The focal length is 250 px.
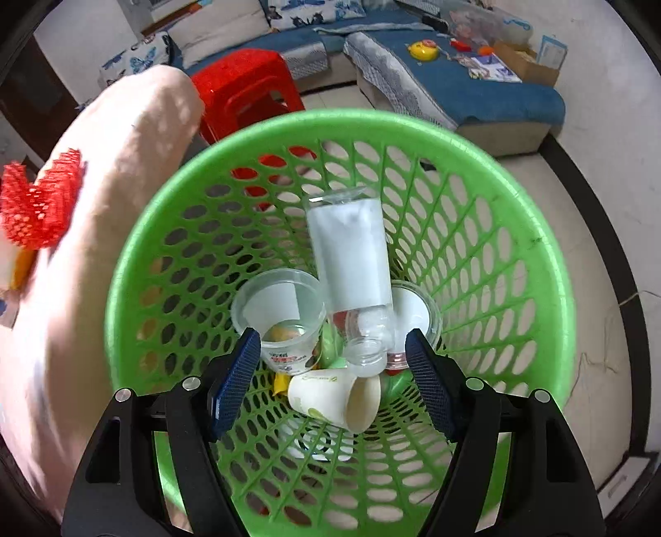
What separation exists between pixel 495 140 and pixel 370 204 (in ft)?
2.94

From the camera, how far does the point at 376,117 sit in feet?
0.47

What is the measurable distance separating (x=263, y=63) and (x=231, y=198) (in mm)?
622

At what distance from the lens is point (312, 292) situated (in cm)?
25.7

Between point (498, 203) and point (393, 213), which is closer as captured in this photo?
point (498, 203)

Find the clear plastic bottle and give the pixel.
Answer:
(351, 264)

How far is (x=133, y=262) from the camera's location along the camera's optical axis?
128 mm

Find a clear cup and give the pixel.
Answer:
[281,314]

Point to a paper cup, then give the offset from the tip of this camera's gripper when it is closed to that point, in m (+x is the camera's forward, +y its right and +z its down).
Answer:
(335, 399), offset (0.081, 0.001, 0.085)

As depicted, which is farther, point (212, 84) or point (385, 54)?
point (385, 54)

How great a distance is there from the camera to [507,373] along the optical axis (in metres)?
0.11

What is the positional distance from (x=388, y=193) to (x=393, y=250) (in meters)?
0.07

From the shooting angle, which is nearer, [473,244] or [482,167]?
[482,167]

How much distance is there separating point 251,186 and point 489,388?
0.20 m

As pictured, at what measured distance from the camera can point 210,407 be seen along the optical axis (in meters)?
0.06

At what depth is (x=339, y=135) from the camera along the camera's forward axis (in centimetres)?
15.8

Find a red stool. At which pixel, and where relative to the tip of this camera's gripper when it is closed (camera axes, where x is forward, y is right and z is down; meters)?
(244,90), offset (0.414, -0.243, -0.516)

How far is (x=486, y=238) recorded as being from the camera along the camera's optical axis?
0.474ft

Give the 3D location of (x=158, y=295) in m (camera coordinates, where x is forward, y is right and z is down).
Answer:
(0.148, -0.123, 0.021)

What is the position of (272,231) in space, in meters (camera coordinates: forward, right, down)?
(0.226, -0.055, -0.032)

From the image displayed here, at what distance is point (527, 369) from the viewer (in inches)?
3.83
